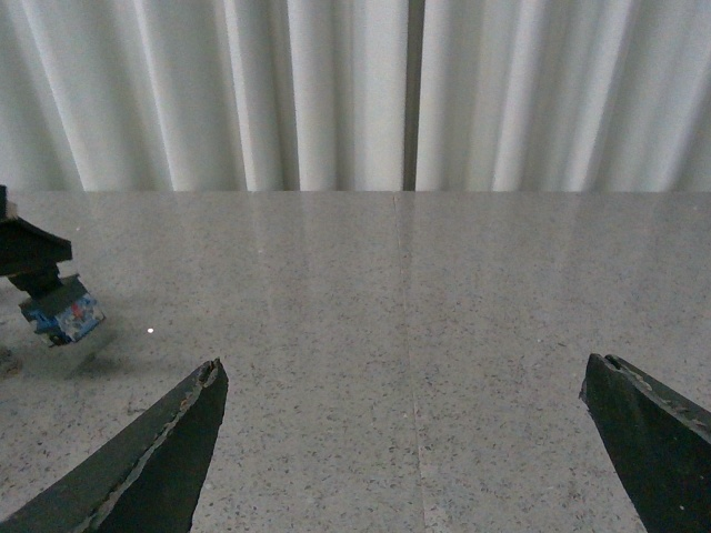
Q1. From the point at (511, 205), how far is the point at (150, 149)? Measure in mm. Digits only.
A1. 566

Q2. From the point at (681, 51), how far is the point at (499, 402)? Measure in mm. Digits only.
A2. 590

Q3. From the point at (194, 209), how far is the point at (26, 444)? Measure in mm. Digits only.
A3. 386

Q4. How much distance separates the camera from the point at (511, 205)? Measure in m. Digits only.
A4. 0.615

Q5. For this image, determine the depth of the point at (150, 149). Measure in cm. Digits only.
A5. 70.9

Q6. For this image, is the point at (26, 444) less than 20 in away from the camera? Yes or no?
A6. Yes

